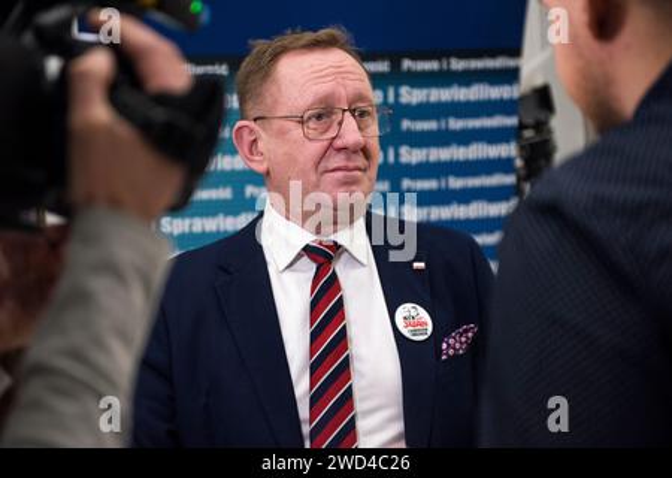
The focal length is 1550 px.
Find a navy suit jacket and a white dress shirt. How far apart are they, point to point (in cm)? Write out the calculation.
Navy suit jacket: at (247, 351), depth ≈ 229.3 cm
White dress shirt: at (357, 315), depth ≈ 235.8 cm
Gap across the image ≈ 17.2 cm
Depth gap = 235.8 − 229.3 = 6.5 cm
Straight-line distance = √(gap across the image² + depth gap²) = √(17.2² + 6.5²) = 18.4 cm
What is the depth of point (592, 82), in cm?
162.4
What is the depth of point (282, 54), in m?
2.576
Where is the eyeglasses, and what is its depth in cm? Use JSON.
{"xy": [335, 121], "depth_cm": 254.1}
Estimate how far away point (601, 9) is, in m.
1.609
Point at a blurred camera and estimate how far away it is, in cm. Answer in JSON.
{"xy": [535, 136], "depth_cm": 333.0}
